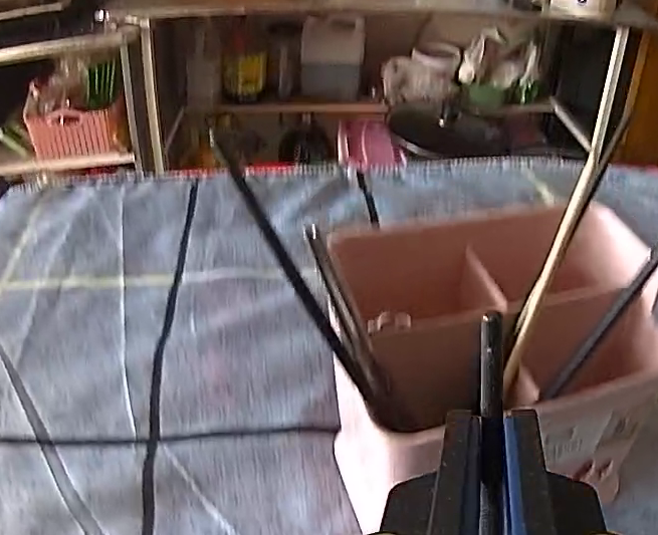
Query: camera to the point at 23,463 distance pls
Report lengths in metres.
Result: That's 0.336 m.
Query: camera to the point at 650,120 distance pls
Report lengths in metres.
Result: That's 1.389 m.
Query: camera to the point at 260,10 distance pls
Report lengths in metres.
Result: That's 1.126 m.
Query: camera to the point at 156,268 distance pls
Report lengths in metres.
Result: That's 0.483 m.
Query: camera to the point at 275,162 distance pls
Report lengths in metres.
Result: That's 1.710 m.
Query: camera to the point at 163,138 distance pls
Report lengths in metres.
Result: That's 1.301 m.
